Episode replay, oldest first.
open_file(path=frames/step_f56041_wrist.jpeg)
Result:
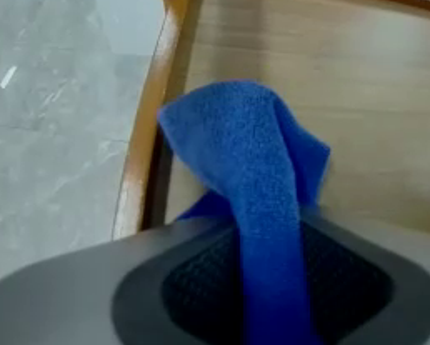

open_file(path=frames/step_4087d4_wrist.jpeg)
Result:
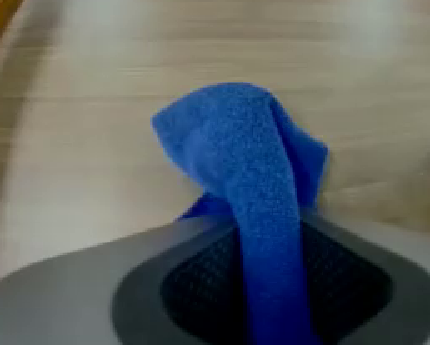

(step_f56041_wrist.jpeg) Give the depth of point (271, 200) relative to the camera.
about 3.6 inches
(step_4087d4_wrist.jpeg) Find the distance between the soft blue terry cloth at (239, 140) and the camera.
about 3.9 inches
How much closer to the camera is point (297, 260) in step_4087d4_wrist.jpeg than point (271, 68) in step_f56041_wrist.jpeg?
2.3 inches
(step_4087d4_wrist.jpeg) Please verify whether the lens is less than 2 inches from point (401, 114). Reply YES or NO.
NO
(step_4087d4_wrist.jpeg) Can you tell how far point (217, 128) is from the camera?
about 4.0 inches
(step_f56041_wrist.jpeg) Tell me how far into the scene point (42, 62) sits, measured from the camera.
about 37.0 inches
